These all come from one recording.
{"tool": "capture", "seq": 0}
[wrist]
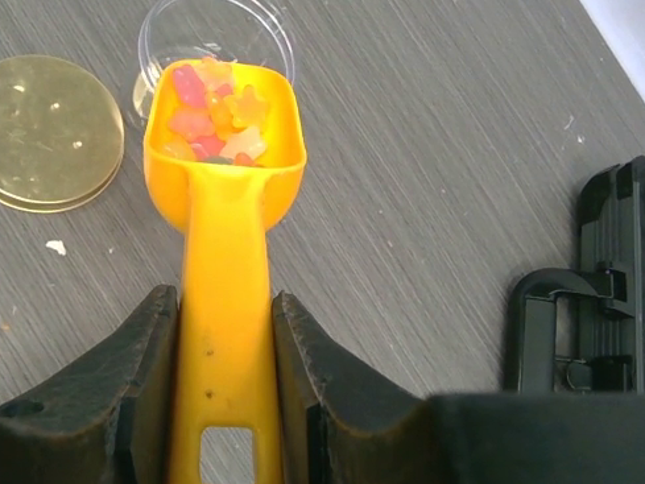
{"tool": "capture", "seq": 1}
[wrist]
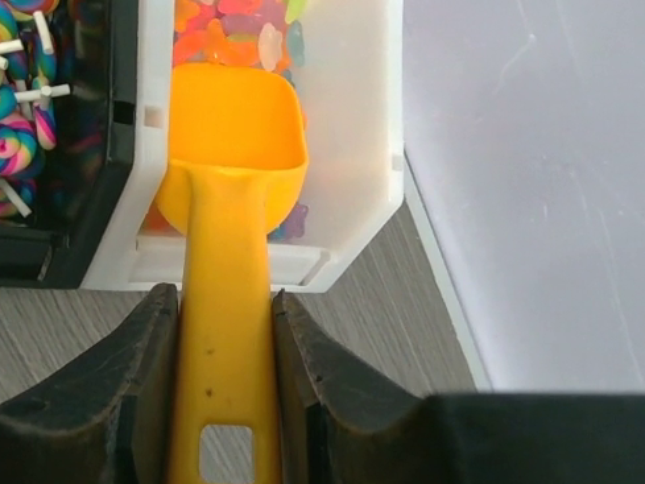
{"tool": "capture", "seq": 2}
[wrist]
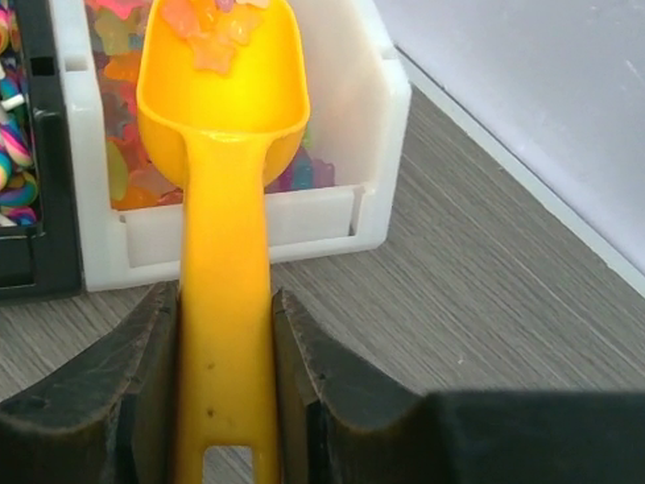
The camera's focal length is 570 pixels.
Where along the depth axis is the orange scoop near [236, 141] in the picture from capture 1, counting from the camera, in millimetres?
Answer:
Looks like 184 millimeters.
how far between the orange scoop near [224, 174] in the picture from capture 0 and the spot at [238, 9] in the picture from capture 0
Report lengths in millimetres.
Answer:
Straight line: 228 millimeters.
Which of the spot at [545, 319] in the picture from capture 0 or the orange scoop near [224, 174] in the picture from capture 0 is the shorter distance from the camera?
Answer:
It looks like the orange scoop near [224, 174] in the picture from capture 0 is nearer.
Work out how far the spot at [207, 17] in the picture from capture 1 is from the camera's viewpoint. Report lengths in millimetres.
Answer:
250 millimeters from the camera.
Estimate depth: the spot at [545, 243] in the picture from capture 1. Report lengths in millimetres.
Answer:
Roughly 357 millimeters.
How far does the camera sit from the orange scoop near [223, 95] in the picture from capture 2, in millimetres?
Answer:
Roughly 192 millimeters.
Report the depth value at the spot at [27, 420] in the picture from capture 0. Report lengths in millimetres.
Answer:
The depth is 65 millimeters.
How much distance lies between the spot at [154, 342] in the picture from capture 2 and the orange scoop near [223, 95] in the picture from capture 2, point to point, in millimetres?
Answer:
Around 114 millimeters, point to point.
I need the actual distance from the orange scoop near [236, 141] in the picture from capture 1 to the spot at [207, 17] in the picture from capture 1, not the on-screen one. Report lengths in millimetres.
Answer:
roughly 98 millimeters
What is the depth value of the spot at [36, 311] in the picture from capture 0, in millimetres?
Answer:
Estimated at 260 millimeters.
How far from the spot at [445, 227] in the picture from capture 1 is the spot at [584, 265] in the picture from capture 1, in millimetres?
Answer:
Around 84 millimeters.
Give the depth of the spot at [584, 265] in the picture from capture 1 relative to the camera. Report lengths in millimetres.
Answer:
The camera is 347 millimeters from the spot at [584, 265] in the picture from capture 1.
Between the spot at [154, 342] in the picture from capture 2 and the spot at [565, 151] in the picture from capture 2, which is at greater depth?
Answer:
I think the spot at [565, 151] in the picture from capture 2.
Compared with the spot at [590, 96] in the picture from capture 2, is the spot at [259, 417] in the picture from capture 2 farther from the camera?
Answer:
nope
